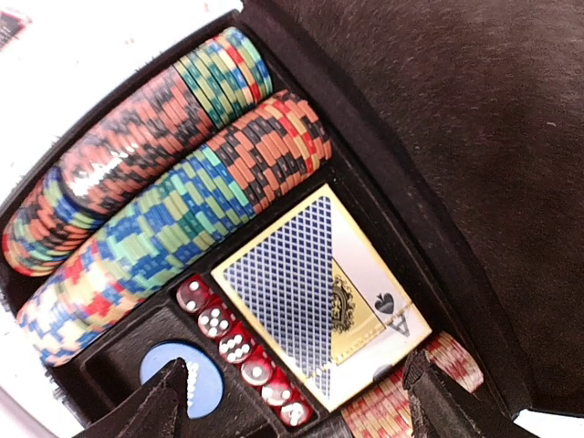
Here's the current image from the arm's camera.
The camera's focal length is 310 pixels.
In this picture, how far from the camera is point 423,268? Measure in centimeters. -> Point 423,268 sits about 12.6 cm away.
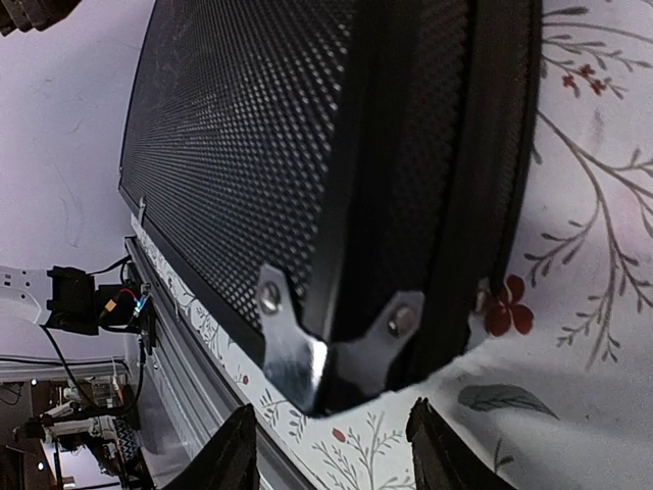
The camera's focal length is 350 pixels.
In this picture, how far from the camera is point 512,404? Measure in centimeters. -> Point 512,404 sits about 8.2 cm away.
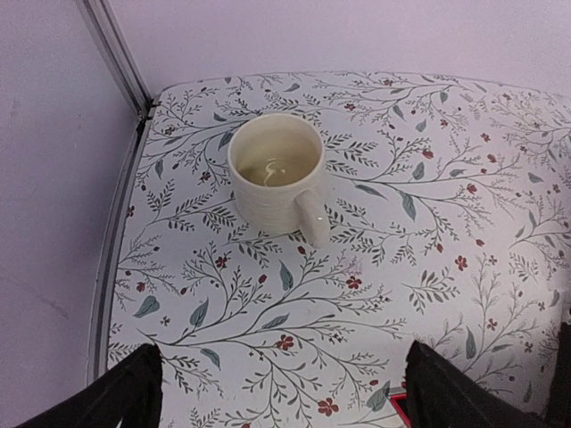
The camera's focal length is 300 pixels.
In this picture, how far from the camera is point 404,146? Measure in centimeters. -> Point 404,146 sits about 37.2 cm away.
